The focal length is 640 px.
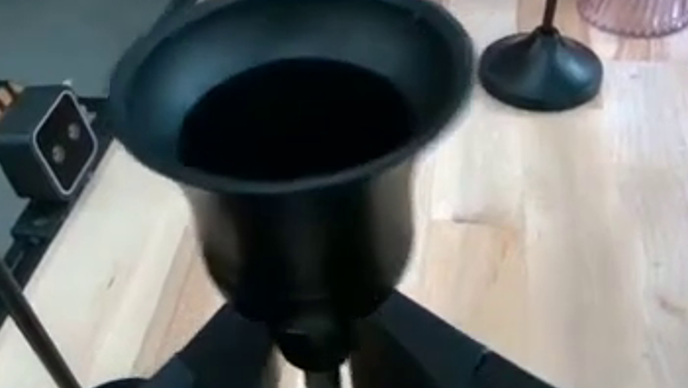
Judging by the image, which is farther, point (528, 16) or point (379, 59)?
point (528, 16)

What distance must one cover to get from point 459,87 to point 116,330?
9.49 inches

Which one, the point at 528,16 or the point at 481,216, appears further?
the point at 528,16

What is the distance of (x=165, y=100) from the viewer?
7.6cm

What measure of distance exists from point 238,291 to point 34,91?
28.4 centimetres

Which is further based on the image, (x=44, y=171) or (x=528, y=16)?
(x=528, y=16)

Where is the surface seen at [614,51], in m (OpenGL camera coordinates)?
(0.160, 0.085, -0.404)

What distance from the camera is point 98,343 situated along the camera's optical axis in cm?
26.6

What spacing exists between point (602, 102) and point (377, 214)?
1.096ft

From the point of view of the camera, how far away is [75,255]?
30.2cm

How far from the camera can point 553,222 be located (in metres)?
0.311

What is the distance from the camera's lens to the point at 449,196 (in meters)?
0.324

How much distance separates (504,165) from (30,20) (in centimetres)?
222.6

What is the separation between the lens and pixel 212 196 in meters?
0.066

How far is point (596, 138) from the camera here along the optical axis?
351mm

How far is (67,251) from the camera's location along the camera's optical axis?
0.304 meters

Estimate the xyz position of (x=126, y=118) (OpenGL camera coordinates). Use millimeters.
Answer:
(-24, 8, -68)
